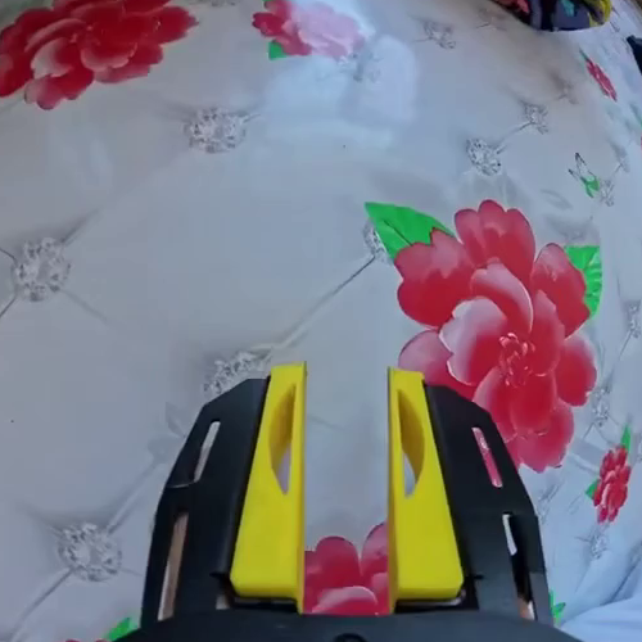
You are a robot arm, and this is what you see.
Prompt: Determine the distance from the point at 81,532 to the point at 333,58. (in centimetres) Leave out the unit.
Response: 35.5

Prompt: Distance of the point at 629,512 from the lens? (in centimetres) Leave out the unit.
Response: 27.4

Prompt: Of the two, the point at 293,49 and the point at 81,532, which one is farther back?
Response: point at 293,49

